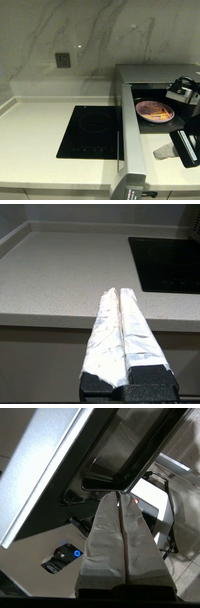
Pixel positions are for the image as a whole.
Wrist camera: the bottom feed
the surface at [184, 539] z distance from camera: 1102 millimetres.
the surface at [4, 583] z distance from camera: 221 millimetres.
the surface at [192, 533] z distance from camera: 1077 millimetres.
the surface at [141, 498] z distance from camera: 983 millimetres.
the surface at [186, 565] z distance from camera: 1134 millimetres.
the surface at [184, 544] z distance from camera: 1109 millimetres.
